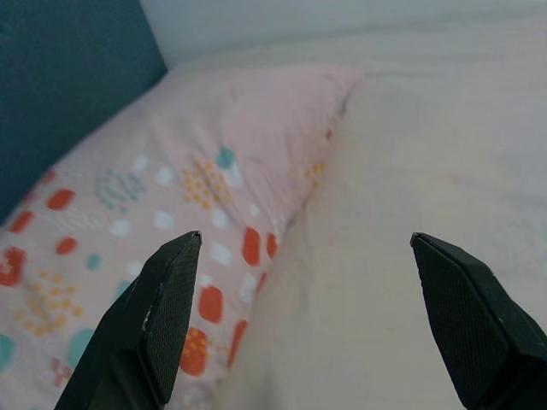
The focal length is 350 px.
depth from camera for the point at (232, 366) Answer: Somewhere near 363 mm.
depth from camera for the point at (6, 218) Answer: Somewhere near 484 mm.
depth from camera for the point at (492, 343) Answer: Somewhere near 70 mm.
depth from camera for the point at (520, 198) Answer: Somewhere near 450 mm.
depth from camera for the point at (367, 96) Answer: Somewhere near 673 mm.
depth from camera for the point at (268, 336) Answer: Somewhere near 384 mm.
